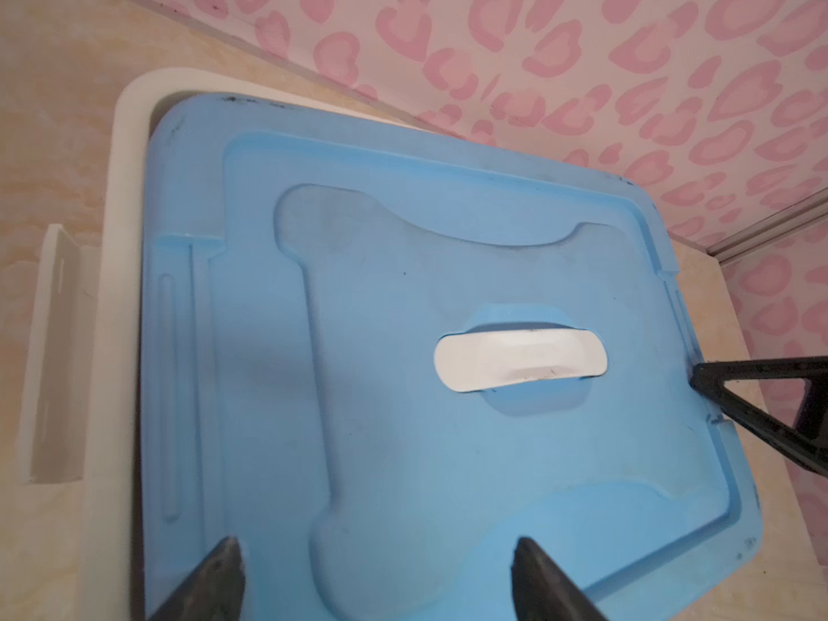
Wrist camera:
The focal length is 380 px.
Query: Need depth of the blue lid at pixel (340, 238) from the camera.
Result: Estimated at 16.9 cm.
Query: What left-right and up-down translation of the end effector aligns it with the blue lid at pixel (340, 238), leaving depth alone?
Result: 1.3 cm left and 5.0 cm up, roughly.
